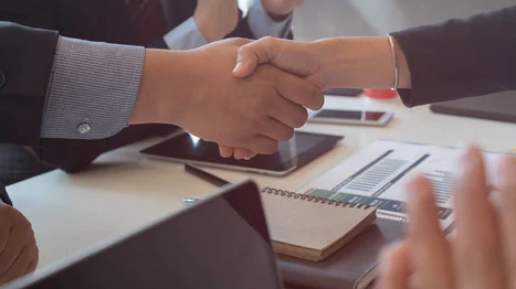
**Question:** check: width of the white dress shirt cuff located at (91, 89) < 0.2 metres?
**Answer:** yes

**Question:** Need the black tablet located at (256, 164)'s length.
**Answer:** 0.263 metres

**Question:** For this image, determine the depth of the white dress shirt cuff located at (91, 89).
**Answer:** 1.090 metres

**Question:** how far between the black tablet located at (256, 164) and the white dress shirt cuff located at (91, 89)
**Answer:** 0.238 metres

